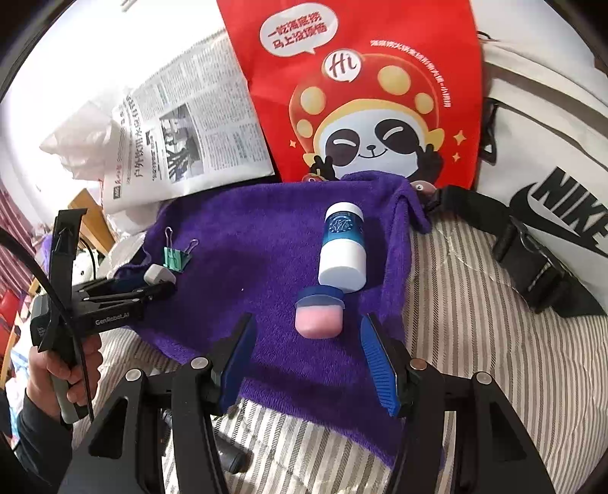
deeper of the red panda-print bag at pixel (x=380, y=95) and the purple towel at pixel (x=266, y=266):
The purple towel
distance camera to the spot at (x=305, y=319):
15.9cm
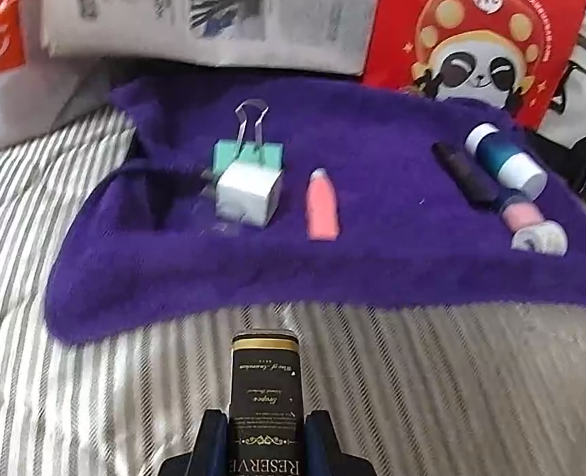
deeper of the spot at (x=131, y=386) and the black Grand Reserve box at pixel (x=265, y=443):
The spot at (x=131, y=386)
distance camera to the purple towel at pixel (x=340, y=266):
19.3cm
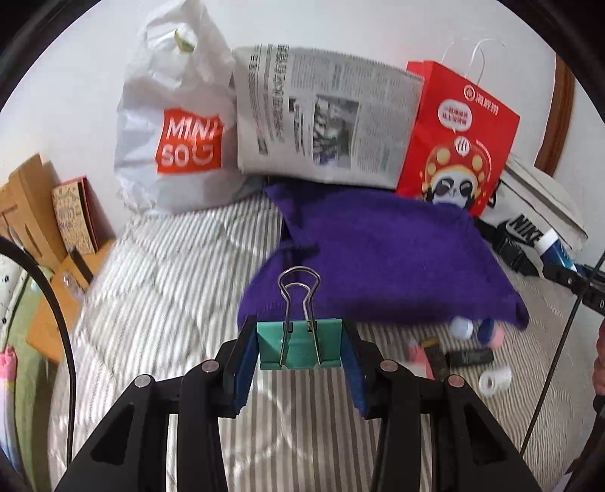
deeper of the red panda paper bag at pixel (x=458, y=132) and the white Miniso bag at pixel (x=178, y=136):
The red panda paper bag
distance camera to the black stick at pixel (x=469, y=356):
18.3cm
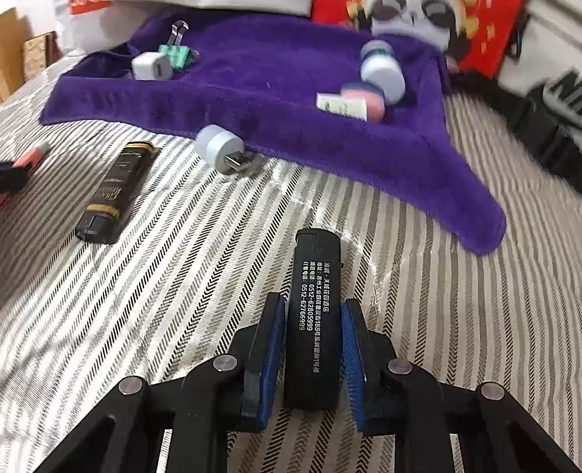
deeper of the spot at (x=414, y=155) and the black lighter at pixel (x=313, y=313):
The spot at (x=414, y=155)
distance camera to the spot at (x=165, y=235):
15.0cm
